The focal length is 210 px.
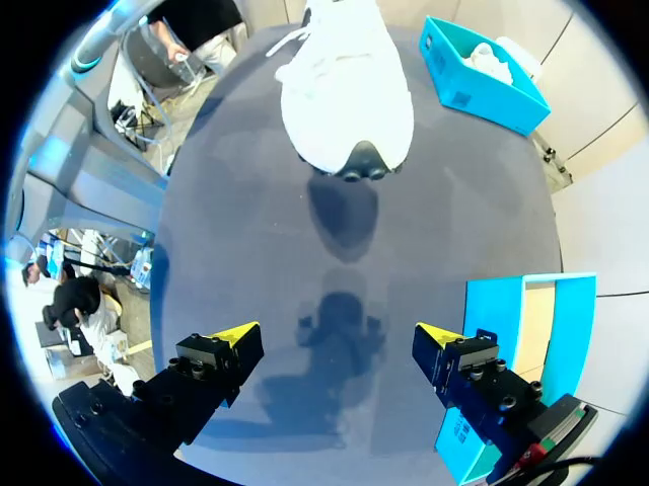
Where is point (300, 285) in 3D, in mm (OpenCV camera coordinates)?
(-60, 57, 330)

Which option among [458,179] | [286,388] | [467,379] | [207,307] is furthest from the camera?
[458,179]

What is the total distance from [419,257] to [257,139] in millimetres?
389

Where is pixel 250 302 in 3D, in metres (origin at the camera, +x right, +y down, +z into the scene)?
(-0.146, 0.089, 0.328)

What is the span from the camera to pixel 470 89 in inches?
12.00

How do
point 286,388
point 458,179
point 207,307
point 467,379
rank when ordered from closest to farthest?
1. point 467,379
2. point 286,388
3. point 207,307
4. point 458,179

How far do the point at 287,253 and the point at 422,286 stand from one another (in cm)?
22.5

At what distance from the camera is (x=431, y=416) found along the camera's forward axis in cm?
28.3

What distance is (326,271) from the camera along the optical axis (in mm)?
333

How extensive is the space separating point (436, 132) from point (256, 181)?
15.06 inches

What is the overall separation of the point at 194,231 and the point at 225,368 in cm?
38.0

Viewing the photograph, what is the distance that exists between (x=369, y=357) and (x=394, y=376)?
5.8cm

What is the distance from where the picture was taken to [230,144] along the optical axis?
37.9 centimetres

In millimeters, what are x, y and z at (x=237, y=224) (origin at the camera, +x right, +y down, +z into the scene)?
(-180, -44, 349)

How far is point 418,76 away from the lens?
405 millimetres

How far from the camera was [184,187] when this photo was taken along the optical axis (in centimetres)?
36.7

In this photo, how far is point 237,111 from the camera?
39.6cm

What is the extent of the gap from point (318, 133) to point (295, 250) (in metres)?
0.241

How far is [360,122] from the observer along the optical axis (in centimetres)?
10.9

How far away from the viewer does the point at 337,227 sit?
344 mm

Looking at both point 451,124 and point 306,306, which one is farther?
point 451,124

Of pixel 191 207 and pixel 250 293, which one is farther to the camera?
pixel 191 207

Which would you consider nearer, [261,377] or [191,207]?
[261,377]
